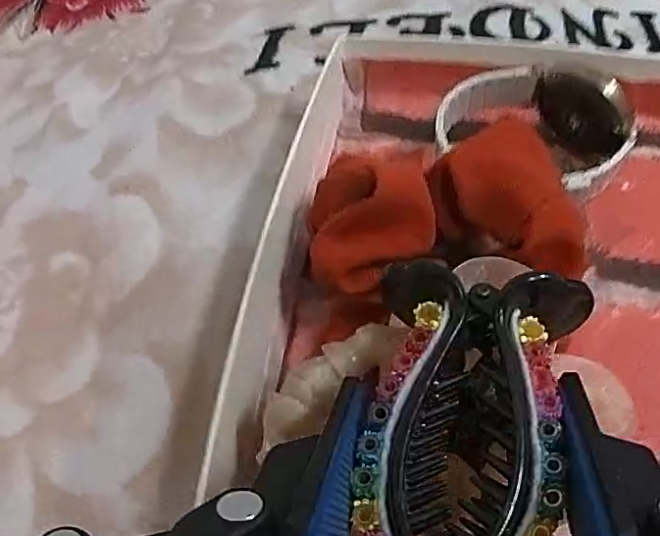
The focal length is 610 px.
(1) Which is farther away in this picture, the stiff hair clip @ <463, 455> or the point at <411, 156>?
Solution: The more distant is the point at <411, 156>.
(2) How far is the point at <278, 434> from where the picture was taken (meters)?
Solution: I'd estimate 0.135 meters.
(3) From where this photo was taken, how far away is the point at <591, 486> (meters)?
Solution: Estimated at 0.079 meters.
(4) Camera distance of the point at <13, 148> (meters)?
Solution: Roughly 0.285 meters from the viewpoint.
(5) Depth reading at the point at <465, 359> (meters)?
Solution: Estimated at 0.117 meters.
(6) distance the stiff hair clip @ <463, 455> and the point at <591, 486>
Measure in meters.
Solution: Just about 0.035 meters.
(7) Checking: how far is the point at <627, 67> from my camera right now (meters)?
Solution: Its depth is about 0.233 meters.
